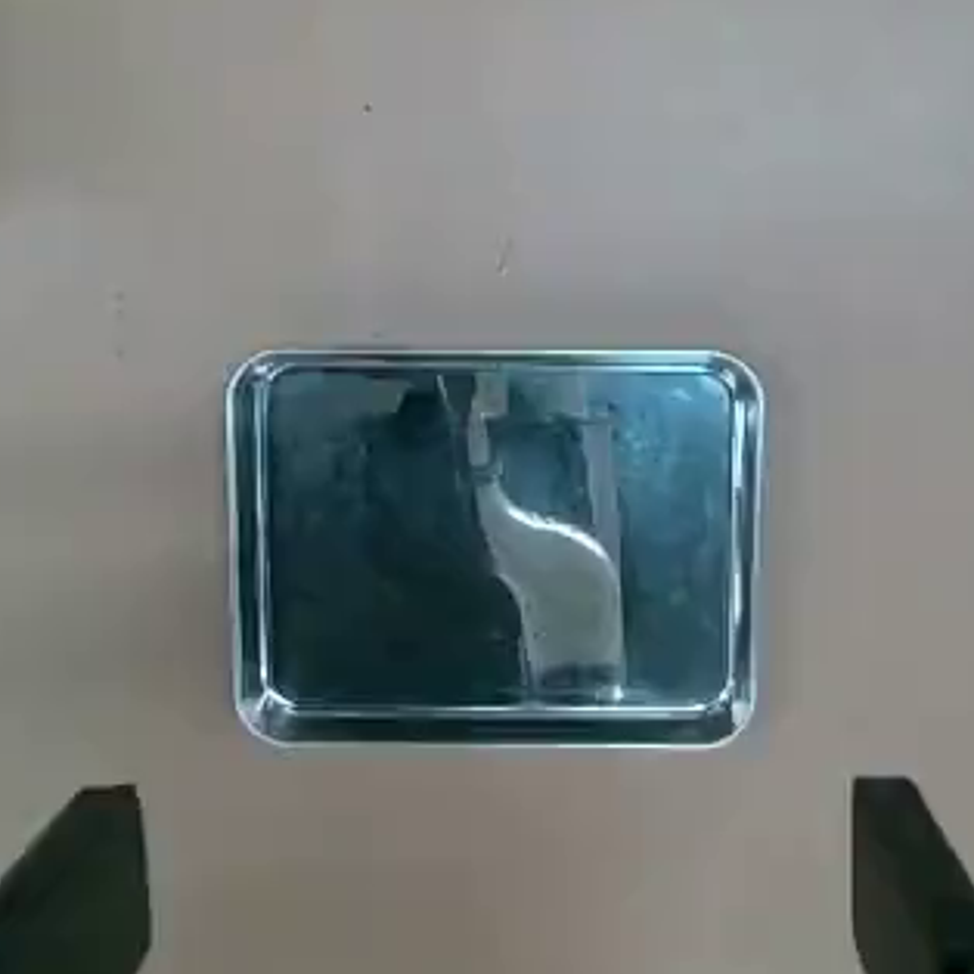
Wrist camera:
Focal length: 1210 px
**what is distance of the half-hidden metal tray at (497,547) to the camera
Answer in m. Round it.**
About 0.62m

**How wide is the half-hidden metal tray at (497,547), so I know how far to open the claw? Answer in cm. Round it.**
About 27cm

